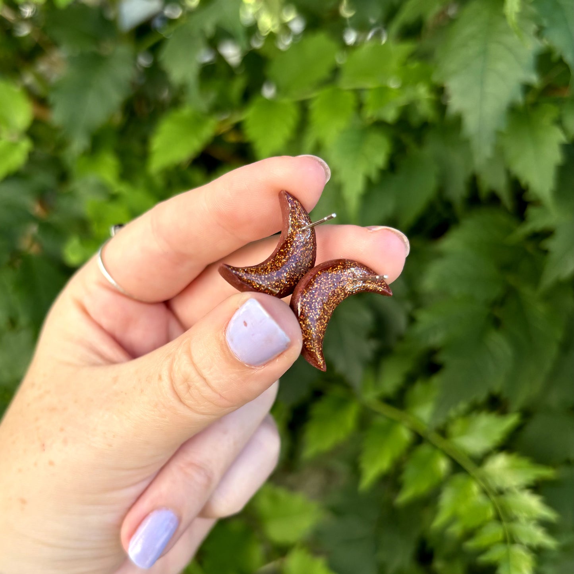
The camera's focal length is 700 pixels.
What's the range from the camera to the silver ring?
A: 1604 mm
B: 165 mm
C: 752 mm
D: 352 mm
B
